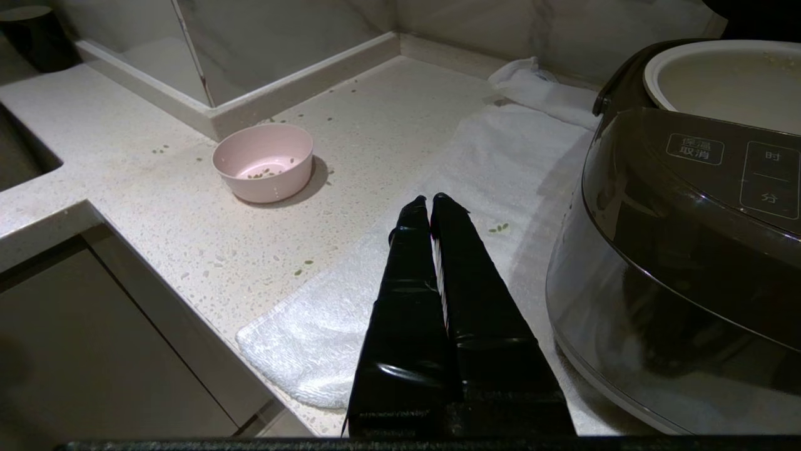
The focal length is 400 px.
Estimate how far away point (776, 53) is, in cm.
33.5
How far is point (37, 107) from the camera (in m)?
0.67
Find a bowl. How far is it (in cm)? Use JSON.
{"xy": [263, 157], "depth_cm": 53.3}
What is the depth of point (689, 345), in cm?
19.2
